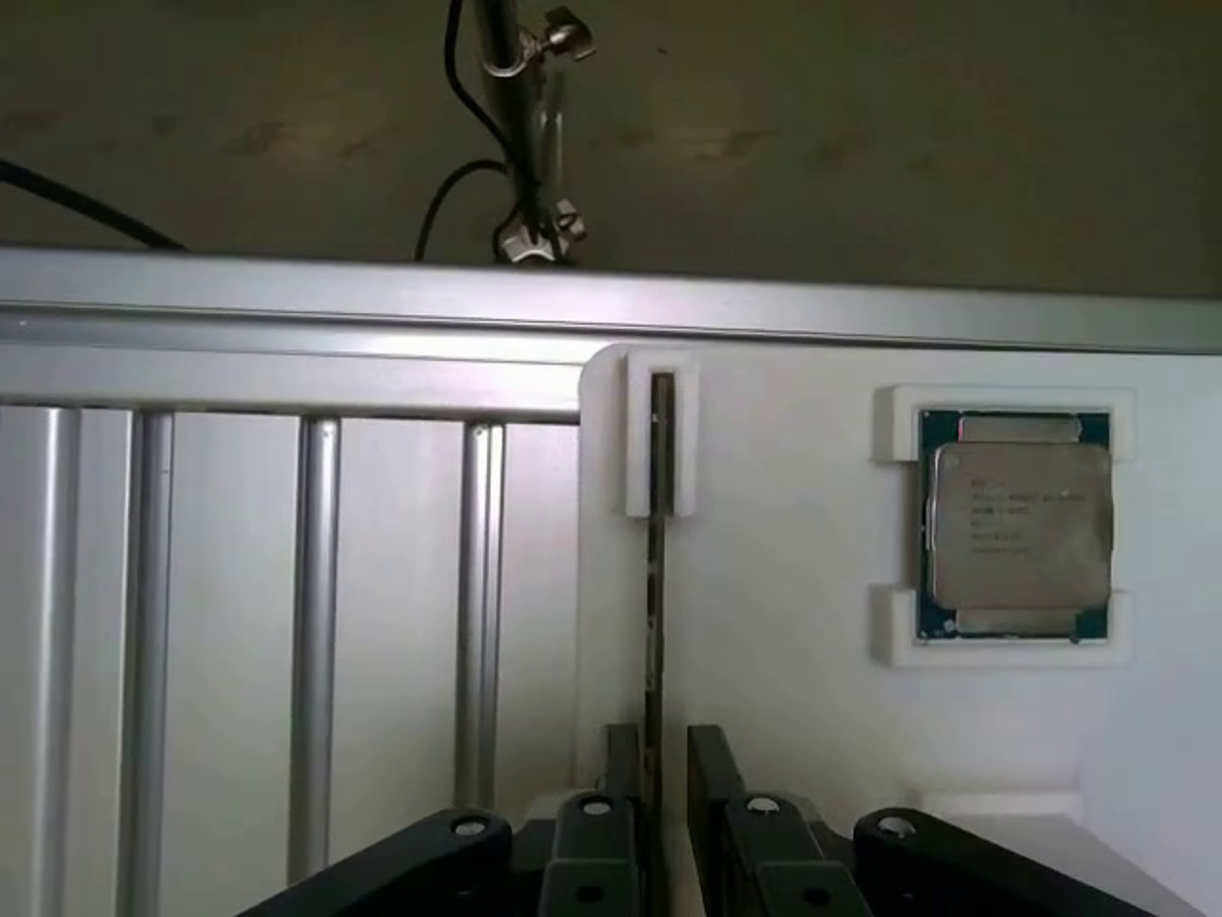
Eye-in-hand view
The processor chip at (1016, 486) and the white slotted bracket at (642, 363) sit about 9 centimeters from each other.
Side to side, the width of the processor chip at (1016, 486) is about 4 centimeters.
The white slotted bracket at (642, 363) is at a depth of 16 centimeters.
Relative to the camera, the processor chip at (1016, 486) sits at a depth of 17 centimeters.
